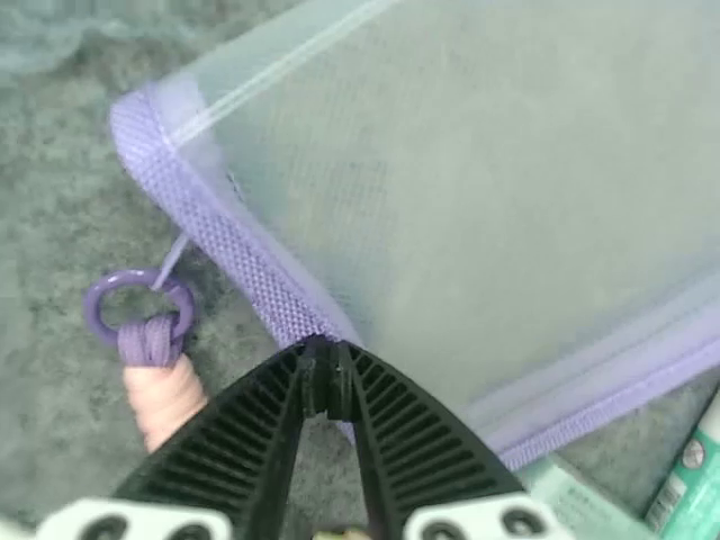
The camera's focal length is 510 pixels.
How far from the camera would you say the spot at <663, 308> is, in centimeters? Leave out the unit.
15.3
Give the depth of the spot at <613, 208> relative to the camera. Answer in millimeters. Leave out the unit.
141
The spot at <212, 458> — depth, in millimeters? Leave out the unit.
89
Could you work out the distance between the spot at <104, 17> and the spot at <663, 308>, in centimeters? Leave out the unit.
16.3
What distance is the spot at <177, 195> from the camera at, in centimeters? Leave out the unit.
11.2
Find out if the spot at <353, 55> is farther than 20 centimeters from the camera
no
